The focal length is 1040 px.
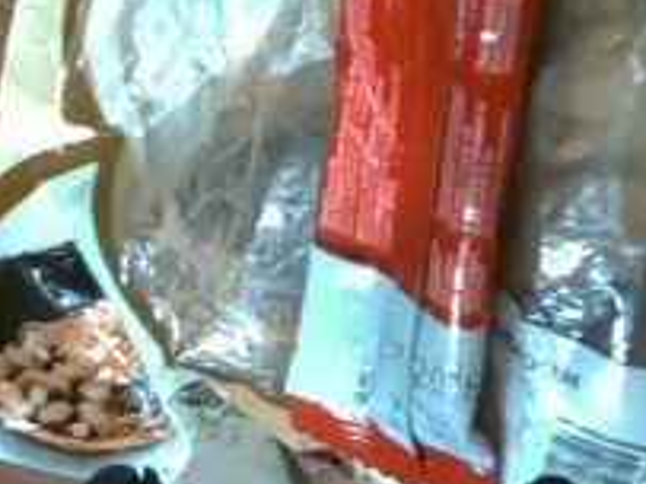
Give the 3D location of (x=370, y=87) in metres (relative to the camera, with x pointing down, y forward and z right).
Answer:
(-0.020, 0.129, 0.006)

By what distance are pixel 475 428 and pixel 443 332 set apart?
0.069 ft

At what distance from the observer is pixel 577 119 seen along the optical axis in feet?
0.401

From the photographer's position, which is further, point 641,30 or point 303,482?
point 303,482

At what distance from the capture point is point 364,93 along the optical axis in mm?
130

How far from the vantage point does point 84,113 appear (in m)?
0.165

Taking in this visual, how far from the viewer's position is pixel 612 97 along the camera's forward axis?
121 mm

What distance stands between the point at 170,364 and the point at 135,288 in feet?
0.043

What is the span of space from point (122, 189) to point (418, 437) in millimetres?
60

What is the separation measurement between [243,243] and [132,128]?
27 millimetres

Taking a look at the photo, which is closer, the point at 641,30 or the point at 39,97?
the point at 641,30

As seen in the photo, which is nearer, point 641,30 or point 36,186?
point 641,30

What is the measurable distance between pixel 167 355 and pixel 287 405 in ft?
0.068

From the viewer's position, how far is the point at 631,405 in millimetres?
130

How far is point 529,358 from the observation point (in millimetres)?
134

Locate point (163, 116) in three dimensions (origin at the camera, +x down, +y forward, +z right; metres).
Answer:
(-0.019, 0.157, -0.024)

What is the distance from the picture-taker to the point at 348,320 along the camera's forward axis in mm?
144

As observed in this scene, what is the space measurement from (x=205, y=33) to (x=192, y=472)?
72 mm

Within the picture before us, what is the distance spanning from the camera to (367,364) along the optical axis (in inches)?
5.69

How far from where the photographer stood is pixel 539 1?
11.7 centimetres

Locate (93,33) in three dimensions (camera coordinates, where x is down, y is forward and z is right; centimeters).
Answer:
(-3.3, 16.0, -3.6)
